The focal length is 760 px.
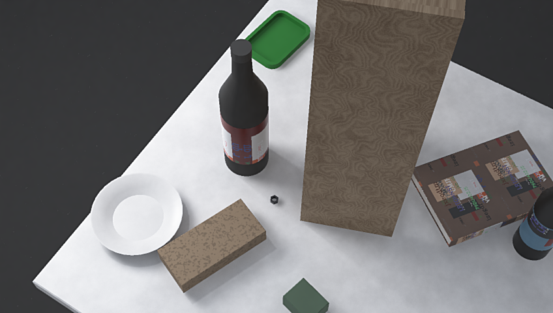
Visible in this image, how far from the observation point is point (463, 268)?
120.8 cm

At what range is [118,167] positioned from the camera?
7.370ft

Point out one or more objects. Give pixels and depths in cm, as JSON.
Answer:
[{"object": "block", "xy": [304, 299], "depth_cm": 114.2}, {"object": "tray", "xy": [278, 38], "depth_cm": 144.0}, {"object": "plate", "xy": [136, 214], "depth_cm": 124.9}, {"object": "book", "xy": [481, 187], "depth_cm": 125.9}]

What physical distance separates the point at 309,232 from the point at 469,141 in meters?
0.335

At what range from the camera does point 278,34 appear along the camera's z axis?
1445 millimetres

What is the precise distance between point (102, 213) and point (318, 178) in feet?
1.223

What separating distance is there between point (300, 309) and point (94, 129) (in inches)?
53.39

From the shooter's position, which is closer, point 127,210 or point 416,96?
point 416,96

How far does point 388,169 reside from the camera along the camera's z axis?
105.5 cm

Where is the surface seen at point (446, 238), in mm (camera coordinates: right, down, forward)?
(276, 133, 1230)

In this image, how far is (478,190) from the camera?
125.7 cm

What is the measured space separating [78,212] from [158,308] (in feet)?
3.522

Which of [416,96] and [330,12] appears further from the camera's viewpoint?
[416,96]

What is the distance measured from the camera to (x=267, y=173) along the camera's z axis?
4.247 ft

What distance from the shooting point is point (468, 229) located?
4.003 ft

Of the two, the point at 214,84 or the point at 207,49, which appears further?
the point at 207,49

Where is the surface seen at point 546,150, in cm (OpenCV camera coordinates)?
(47.1, -1.1, 132.2)

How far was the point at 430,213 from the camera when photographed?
1.258 metres
